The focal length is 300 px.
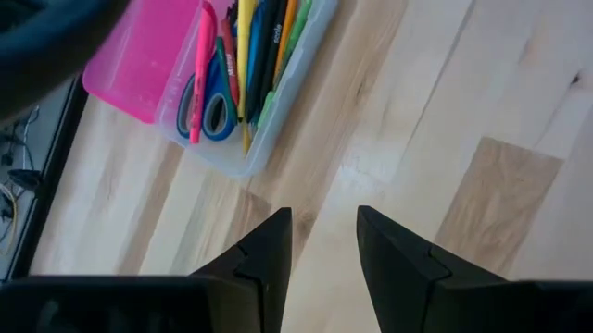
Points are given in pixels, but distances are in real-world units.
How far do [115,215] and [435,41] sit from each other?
0.401m

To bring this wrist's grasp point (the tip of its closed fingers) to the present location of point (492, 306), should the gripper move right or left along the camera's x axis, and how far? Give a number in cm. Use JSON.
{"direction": "right", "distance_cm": 1.8}

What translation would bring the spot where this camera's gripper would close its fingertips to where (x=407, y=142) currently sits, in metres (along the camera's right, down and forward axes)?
(0.072, -0.039, 0.116)

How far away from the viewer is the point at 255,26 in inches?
11.10

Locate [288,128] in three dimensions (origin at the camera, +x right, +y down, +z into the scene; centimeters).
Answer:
(-0.9, -3.8, 27.5)

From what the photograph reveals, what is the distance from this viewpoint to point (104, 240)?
0.384 m

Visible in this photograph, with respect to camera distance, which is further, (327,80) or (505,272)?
(327,80)

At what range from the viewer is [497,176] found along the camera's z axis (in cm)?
19.8

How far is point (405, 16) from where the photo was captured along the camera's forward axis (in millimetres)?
237

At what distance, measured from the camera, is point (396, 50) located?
23.7 cm

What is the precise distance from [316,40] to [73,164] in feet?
1.328

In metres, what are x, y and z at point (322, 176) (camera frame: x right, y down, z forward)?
(0.021, 0.006, 0.255)

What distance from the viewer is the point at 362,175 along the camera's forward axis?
0.239 m

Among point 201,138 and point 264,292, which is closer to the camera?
point 264,292

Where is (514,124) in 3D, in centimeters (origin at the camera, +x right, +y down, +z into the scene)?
(14.3, -3.0, 19.6)

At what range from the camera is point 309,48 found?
251 mm

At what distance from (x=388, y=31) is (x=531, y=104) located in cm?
11.5

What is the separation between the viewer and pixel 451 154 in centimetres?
21.1

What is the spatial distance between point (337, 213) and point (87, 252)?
35.8 centimetres

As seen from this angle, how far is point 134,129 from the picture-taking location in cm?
37.8

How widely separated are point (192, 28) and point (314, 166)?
186 millimetres

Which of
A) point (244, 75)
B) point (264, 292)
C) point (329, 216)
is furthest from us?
point (244, 75)

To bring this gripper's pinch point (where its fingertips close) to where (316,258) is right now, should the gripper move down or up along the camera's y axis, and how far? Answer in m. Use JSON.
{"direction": "down", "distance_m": 0.055}

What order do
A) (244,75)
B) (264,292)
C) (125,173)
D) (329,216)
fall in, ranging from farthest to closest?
(125,173) > (244,75) > (329,216) > (264,292)

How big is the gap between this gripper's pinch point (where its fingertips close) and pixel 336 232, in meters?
0.140

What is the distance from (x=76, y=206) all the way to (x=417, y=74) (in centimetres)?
46.7

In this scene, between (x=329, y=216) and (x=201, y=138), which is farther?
(x=201, y=138)
